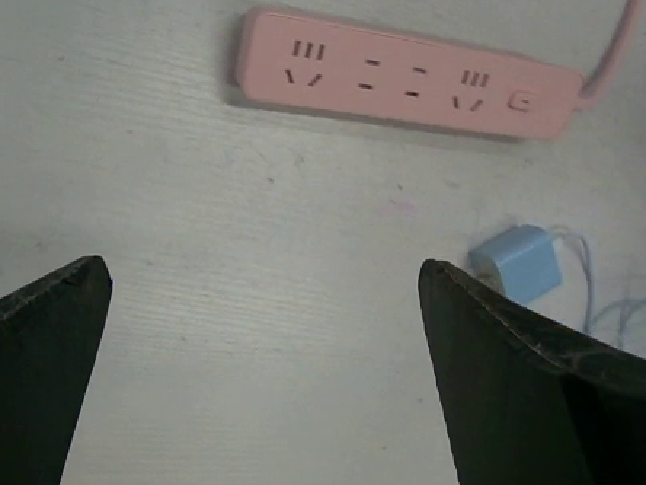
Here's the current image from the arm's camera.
From the camera's viewpoint, the farther of the surface at <16, 91> and the surface at <379, 337> is the surface at <379, 337>.
Measured from the camera, the farther of the surface at <37, 248> and the surface at <591, 255> is the surface at <591, 255>.
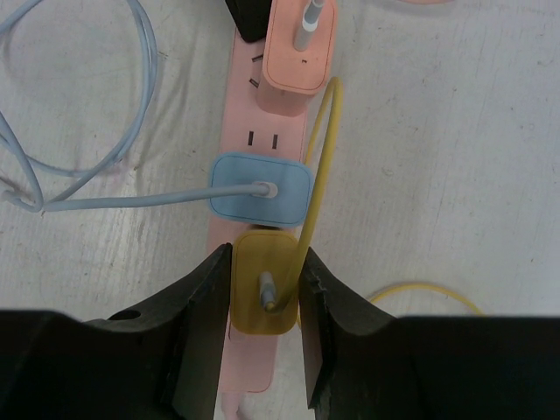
From the camera's viewpoint, the farther of the surface at <298, 122> and the surface at <325, 22> is the surface at <298, 122>.
Measured from the camera, the farther of the surface at <263, 132> and the surface at <331, 34> is the surface at <263, 132>.
